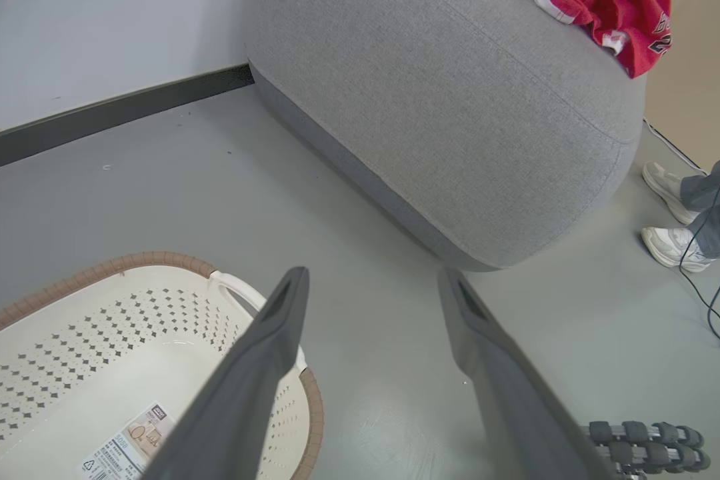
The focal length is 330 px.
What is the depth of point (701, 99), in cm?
136.7
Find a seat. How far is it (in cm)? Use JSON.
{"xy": [461, 127], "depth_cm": 36.6}
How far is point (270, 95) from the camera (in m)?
0.544
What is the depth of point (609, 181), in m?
0.353
